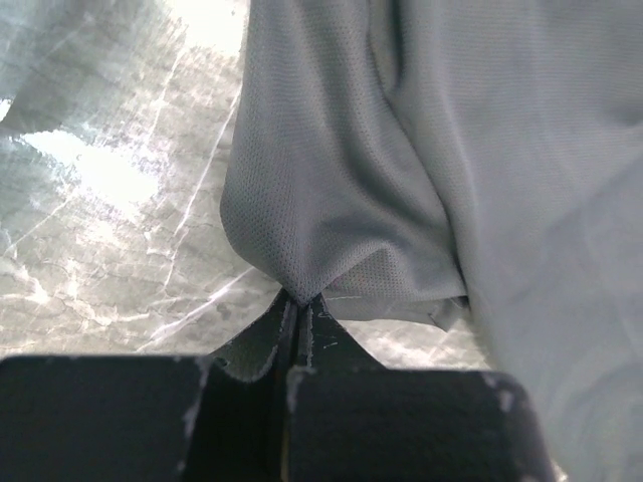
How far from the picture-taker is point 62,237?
145mm

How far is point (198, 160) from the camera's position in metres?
0.15

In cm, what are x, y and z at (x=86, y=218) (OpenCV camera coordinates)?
(-8.7, -0.9, 14.5)

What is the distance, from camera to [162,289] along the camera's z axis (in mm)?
162

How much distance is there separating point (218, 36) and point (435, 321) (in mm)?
161

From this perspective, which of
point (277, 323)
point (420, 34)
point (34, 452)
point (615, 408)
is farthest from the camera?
point (615, 408)

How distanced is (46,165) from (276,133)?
3.19 inches

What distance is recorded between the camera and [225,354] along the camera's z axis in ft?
0.26

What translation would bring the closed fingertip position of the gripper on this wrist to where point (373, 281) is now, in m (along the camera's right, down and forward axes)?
(0.029, -0.001, 0.020)

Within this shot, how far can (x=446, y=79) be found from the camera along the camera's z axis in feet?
0.51

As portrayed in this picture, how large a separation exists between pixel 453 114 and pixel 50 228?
0.16m

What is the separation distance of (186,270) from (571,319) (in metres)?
0.21

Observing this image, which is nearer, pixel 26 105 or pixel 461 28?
pixel 26 105

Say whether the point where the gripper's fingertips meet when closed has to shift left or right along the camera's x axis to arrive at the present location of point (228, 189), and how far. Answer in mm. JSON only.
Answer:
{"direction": "left", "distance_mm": 28}

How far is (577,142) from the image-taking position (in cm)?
18.5

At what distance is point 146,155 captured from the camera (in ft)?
0.47

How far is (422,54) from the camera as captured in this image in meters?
0.15

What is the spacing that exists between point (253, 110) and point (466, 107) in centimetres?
8.9

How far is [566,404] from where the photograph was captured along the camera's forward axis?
247 millimetres

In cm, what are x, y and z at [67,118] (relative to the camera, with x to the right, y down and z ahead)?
(-8.6, -4.3, 13.3)

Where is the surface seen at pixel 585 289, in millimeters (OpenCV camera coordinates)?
(150, 26, 220)

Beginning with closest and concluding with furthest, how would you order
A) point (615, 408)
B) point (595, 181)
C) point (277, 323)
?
point (277, 323), point (595, 181), point (615, 408)

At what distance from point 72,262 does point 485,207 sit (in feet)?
0.58

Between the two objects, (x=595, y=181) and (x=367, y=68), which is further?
(x=595, y=181)

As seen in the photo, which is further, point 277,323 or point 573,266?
point 573,266

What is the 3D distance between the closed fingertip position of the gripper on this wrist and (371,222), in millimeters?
43

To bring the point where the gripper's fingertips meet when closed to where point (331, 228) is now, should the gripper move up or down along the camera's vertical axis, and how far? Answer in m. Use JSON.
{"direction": "up", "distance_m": 0.024}
